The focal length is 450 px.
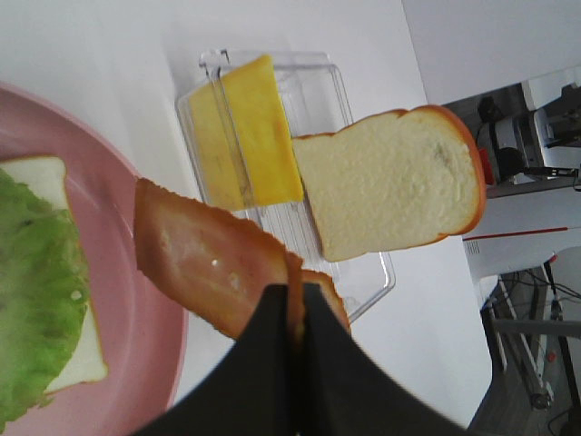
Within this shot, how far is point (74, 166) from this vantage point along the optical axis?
219 millimetres

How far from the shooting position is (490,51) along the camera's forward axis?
1.794ft

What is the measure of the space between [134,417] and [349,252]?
0.195 m

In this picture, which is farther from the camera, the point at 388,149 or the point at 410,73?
the point at 410,73

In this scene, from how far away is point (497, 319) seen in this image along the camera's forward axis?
2831 millimetres

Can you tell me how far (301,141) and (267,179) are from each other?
0.122m

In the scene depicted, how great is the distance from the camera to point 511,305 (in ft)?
9.318

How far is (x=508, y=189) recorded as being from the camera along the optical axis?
1.759 metres

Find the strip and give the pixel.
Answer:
[208, 263]

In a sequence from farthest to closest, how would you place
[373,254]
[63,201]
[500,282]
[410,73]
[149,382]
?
[500,282], [410,73], [373,254], [149,382], [63,201]

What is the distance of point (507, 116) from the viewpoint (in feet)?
9.800

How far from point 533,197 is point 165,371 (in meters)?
1.694

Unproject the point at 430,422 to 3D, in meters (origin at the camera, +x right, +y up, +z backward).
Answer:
(0.019, -0.030, -0.061)

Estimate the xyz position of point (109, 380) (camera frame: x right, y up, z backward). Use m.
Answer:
(-0.090, -0.091, -0.227)

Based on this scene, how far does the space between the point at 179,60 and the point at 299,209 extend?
5.73 inches

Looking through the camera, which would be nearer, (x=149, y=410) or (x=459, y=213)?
(x=149, y=410)

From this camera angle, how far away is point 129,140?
267 mm

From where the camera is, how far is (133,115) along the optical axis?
0.891 ft
